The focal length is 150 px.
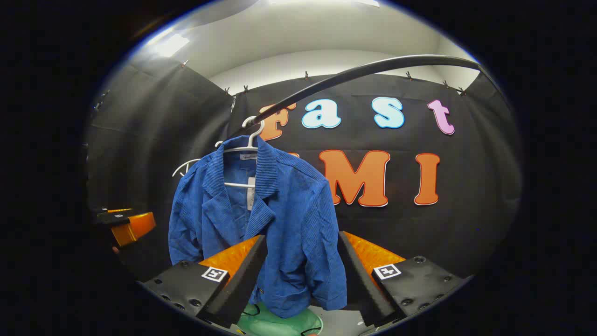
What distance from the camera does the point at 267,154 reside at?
335mm

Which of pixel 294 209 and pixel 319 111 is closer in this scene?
pixel 294 209

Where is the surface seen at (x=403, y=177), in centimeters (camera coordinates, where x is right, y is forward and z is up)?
(50.7, 60.5, -3.3)

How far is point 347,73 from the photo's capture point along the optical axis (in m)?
0.15

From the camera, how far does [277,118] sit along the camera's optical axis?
0.92 meters

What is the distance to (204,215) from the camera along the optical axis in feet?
1.02

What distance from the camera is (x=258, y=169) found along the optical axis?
0.33 metres

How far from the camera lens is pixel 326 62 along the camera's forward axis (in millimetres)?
1296

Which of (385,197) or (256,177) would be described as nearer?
(256,177)

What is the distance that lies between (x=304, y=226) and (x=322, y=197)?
85 mm

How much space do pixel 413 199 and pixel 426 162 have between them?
0.759 ft

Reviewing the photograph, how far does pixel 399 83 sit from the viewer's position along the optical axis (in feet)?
2.29

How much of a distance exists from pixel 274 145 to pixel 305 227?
66.6 centimetres

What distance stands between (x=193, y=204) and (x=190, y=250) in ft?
0.60

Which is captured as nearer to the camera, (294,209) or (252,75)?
(294,209)

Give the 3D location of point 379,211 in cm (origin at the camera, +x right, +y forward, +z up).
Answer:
(37.9, 61.6, -21.3)

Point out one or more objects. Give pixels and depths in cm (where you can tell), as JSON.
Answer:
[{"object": "green hamper", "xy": [280, 322]}, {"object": "rail", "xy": [364, 70], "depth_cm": 13.4}, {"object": "jacket", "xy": [275, 224], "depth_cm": 32.0}]

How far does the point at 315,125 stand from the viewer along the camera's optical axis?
0.82 metres
